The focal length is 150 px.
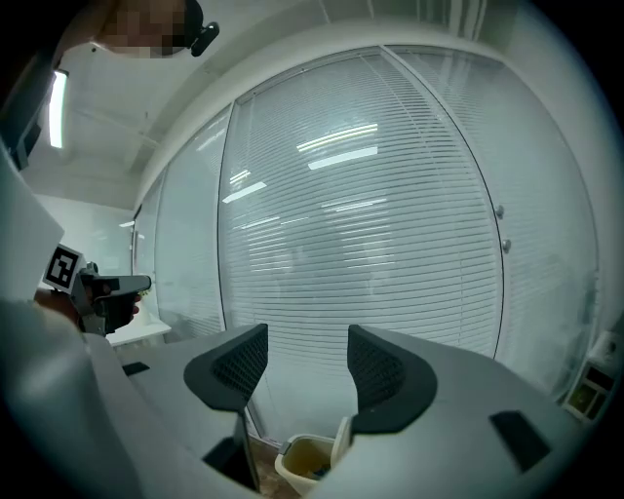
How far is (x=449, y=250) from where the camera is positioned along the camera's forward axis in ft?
0.90

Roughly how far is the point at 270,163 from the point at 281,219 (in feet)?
0.73

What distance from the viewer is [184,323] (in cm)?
64.7

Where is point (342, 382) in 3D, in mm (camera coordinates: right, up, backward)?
(91, -409, -352)

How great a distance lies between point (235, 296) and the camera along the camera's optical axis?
50.4cm

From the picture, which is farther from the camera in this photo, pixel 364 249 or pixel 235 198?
pixel 235 198

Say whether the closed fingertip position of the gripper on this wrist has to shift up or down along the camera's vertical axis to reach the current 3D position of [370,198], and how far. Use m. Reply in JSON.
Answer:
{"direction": "up", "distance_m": 0.180}

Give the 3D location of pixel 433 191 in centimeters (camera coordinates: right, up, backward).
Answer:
(29.9, 14.1, -29.2)

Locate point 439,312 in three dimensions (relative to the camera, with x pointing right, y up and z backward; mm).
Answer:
(306, -156, -275)

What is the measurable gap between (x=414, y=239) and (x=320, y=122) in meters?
0.47

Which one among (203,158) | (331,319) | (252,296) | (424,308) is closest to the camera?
(424,308)

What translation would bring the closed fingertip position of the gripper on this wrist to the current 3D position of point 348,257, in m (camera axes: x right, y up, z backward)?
(0.097, 0.029, -0.258)

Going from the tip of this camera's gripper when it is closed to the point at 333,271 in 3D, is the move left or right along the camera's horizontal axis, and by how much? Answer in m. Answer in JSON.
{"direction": "right", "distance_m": 0.062}

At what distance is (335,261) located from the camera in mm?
376

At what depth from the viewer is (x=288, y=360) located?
16.27 inches

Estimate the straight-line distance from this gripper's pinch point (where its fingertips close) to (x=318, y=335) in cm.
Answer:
34.6

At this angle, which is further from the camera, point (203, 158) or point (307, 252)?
point (203, 158)

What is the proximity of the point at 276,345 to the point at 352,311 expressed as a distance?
0.28m

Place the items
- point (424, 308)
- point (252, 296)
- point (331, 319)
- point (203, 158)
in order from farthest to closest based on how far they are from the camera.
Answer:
1. point (203, 158)
2. point (252, 296)
3. point (331, 319)
4. point (424, 308)

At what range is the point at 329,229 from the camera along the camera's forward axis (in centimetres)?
38.6

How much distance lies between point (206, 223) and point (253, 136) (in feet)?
1.44

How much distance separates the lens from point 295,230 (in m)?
0.42

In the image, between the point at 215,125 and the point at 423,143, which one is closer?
the point at 423,143

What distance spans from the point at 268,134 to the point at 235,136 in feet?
0.75

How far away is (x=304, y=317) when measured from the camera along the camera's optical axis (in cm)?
40.4

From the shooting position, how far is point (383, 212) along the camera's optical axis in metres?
0.34

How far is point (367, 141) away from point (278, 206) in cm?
32.9
